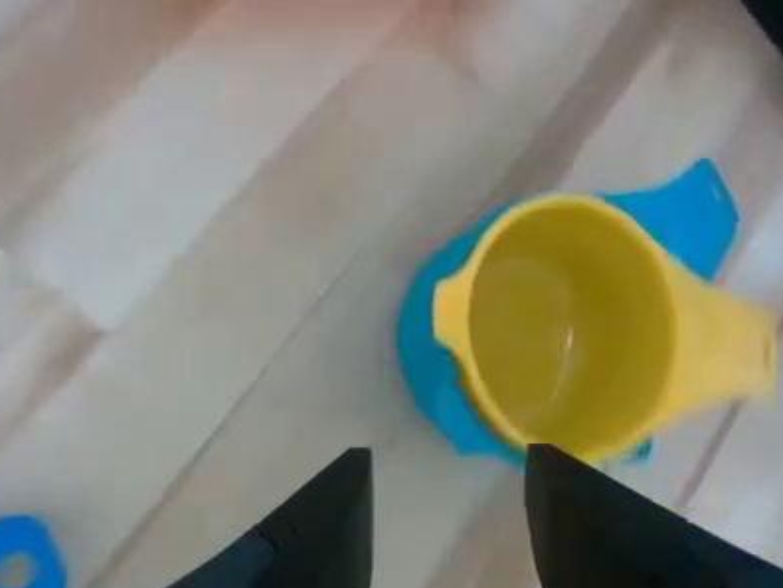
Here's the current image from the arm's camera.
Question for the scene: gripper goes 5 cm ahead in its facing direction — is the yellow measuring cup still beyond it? Yep
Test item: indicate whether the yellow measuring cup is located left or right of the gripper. right
